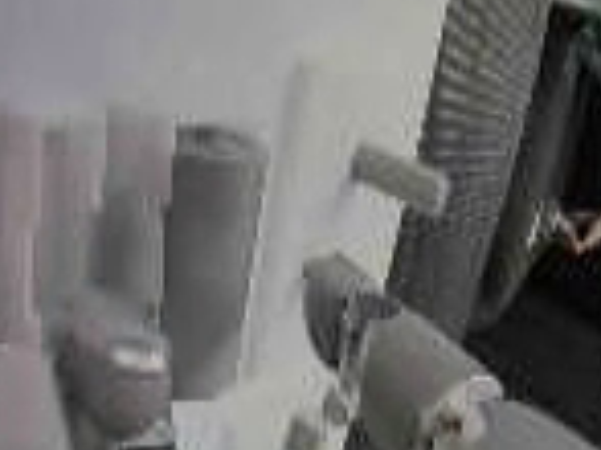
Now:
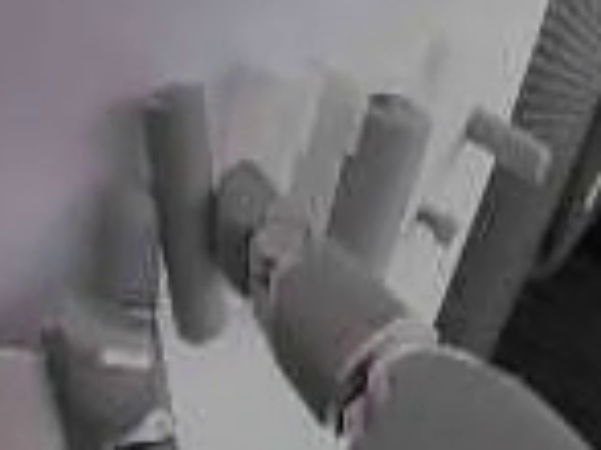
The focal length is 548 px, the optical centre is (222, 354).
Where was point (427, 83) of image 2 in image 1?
[288, 116]
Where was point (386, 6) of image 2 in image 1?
[218, 30]
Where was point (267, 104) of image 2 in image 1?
[49, 154]
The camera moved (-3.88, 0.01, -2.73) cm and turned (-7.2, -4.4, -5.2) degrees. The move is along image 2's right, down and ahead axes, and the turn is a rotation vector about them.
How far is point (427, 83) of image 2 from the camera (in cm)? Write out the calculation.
Same point in image 1: (288, 116)
Lens distortion: too large to triangulate
Estimated depth ≈ 21.8 cm
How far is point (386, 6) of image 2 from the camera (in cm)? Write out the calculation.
Same point in image 1: (218, 30)
Lens distortion: too large to triangulate
Estimated depth ≈ 17.1 cm
